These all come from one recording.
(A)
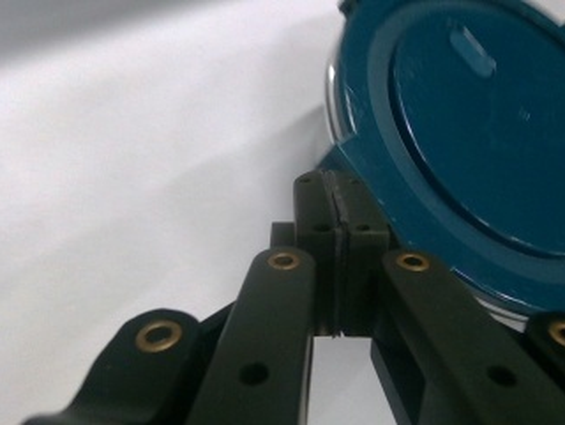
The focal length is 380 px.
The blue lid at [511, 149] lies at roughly 0.12 meters from the camera.
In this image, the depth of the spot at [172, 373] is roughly 0.05 meters.
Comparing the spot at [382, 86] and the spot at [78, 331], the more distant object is the spot at [78, 331].
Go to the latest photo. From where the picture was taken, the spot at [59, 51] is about 0.18 meters away.
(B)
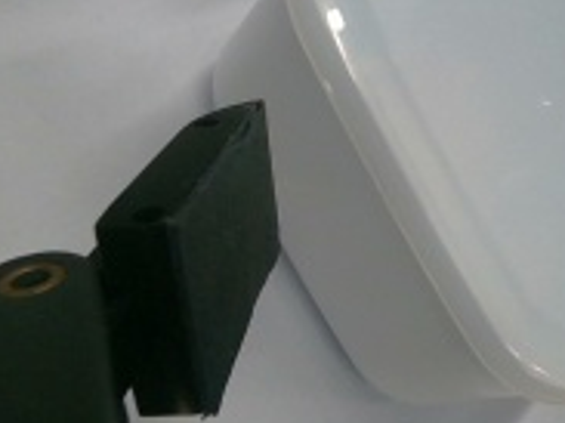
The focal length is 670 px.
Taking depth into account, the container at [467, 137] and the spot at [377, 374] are 0.07 meters apart.
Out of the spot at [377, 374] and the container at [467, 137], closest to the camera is the container at [467, 137].
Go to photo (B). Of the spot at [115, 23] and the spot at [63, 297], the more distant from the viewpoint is the spot at [115, 23].
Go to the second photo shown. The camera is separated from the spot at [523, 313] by 0.13 meters.
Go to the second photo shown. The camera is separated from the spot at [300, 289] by 0.18 meters.
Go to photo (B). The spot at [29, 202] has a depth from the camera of 0.16 meters.
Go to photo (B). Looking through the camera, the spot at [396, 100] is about 0.13 meters away.
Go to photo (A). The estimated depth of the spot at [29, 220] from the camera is 0.15 meters.
